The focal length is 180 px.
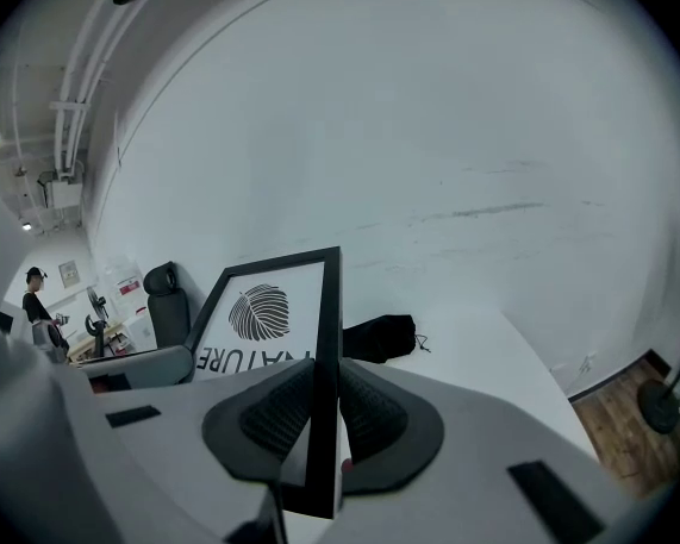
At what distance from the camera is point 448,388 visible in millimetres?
66

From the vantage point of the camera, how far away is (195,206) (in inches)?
24.42

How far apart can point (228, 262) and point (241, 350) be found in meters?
0.674

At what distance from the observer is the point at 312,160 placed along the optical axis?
0.465 m

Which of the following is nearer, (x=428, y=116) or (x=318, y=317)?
(x=318, y=317)

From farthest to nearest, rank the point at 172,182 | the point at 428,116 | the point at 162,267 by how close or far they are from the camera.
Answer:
the point at 162,267
the point at 172,182
the point at 428,116

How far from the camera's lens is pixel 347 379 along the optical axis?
0.313ft

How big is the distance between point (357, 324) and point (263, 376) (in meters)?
0.545

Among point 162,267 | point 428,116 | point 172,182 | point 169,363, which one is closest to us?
point 169,363

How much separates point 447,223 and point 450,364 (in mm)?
353

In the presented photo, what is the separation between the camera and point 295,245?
0.570 meters

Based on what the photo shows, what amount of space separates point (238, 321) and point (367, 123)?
1.755 ft

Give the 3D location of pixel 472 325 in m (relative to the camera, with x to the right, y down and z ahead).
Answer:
(0.385, 0.154, 0.455)

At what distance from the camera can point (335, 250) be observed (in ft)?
0.537

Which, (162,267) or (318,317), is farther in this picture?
(162,267)

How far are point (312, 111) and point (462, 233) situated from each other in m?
0.541

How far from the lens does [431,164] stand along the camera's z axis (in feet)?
1.313

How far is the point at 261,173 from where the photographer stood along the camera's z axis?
1.677ft

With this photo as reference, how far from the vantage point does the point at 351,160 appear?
44.3 cm

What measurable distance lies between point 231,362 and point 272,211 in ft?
1.723

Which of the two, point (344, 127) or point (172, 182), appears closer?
point (344, 127)

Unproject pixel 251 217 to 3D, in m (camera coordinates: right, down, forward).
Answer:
(-0.307, -0.194, 0.574)

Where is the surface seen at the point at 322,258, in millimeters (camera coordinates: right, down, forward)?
(-16, -12, 160)
